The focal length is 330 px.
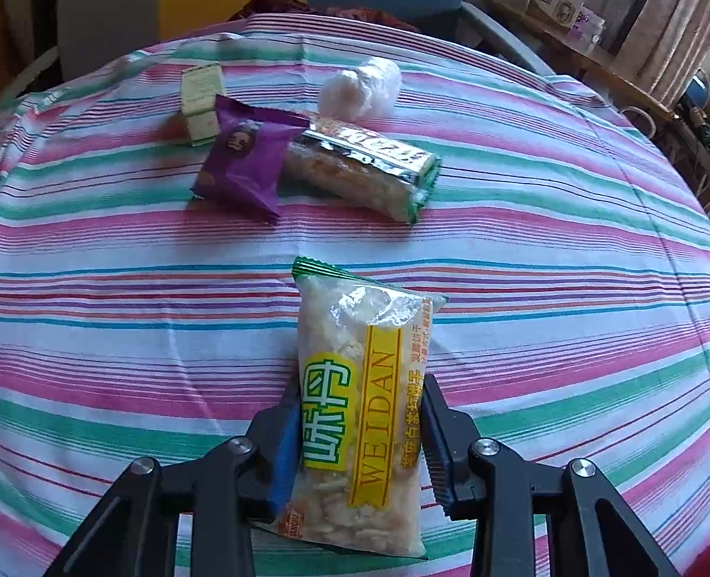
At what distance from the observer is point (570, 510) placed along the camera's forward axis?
0.05 m

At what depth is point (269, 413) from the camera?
0.305ft

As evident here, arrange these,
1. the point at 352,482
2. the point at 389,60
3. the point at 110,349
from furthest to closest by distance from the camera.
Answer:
the point at 389,60
the point at 110,349
the point at 352,482

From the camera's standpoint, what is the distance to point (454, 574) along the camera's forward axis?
0.09 meters

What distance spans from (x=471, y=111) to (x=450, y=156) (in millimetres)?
81

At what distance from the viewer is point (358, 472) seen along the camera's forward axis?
0.09 metres

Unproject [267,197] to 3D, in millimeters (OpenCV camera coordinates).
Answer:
(-46, -48, 167)

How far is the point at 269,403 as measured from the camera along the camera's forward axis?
122mm

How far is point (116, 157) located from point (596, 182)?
15.47 inches

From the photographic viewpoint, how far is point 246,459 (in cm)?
7.2

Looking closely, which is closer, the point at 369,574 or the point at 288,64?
the point at 369,574

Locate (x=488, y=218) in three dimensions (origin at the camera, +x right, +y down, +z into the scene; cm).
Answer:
(8.0, -4.2, 18.5)

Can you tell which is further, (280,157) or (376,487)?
(280,157)

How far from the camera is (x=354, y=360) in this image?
103 millimetres

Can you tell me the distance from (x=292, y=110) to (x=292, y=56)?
0.305 ft

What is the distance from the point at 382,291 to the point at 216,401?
0.258 ft

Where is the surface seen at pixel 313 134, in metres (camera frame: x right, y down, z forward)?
(-0.024, -0.089, 0.177)

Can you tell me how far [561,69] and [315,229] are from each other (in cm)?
77.1

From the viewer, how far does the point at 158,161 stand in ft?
0.59

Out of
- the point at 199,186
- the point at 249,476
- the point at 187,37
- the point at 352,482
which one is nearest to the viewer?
the point at 249,476

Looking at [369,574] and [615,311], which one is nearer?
[369,574]

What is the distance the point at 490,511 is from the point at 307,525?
6.2 centimetres

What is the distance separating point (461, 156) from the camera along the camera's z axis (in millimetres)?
213
